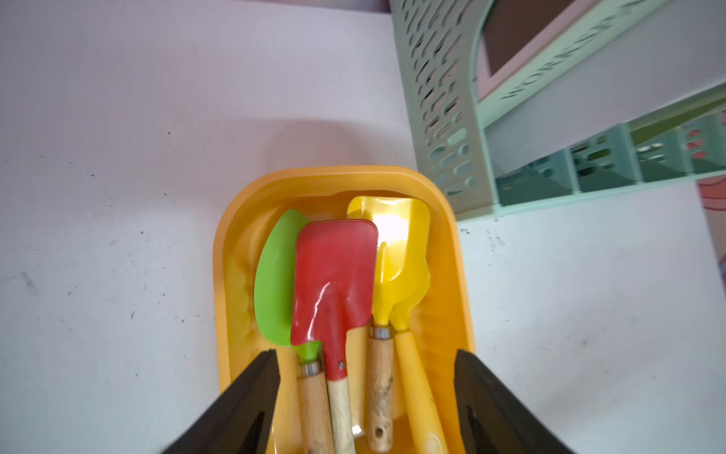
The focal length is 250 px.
Seen from the camera, point 267,277 lies at a depth of 19.5 centimetres.
In terms of distance to the camera, between point 547,324 and point 644,77 the larger belongs to point 547,324.
The camera sees the red shovel at 334,275 at a depth of 18.5 centimetres.
Between point 572,258 and the yellow-orange storage box at 334,175, the nearer to the camera turns out to be the yellow-orange storage box at 334,175.
Comparing point 518,47 and point 622,168, the more distant object is point 622,168.
From the viewpoint of this photo, point 447,119 is 21.0 centimetres away.
